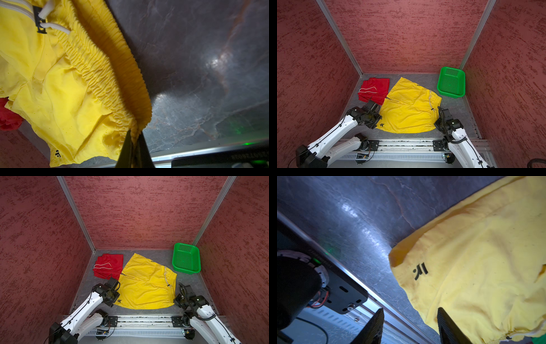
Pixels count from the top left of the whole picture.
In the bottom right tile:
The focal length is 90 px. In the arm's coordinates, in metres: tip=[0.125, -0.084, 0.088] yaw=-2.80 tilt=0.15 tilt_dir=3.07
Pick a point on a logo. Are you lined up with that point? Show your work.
Logo: at (420, 271)
Where the gripper would land: (403, 265)
Offset right in the image ≈ 0.030 m
Offset up in the image ≈ -0.009 m
Image right, in the arm's axes = (cos(yaw), sin(yaw)) = (cos(-2.80), sin(-2.80)) = (-0.942, -0.335)
Image up, in the arm's axes = (-sin(yaw), cos(yaw)) = (0.335, -0.942)
Move = offset right × image right + offset up × image up = 0.030 × (-0.942, -0.335) + (-0.009) × (0.335, -0.942) = (-0.031, -0.002) m
New position = tip + move = (0.125, -0.084) + (-0.031, -0.002) = (0.094, -0.086) m
Distance to move = √((-0.031)² + (-0.002)²) = 0.031 m
Lined up (within 0.02 m)? 0.031 ≥ 0.02, so no
